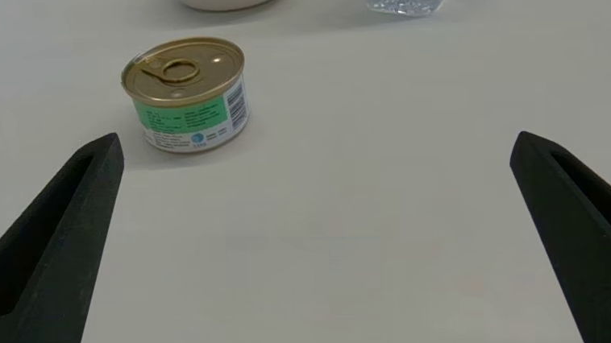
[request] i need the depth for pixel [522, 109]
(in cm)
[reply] 29.9 cm.
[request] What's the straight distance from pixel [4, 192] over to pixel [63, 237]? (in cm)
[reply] 22.8 cm.
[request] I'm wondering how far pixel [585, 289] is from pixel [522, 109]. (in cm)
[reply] 22.4 cm.
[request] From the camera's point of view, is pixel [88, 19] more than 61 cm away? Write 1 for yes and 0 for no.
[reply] 0
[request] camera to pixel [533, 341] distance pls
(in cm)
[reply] 19.4 cm.
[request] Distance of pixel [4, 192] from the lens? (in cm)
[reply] 27.6 cm.
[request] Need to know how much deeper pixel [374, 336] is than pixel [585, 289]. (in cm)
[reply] 10.5 cm.
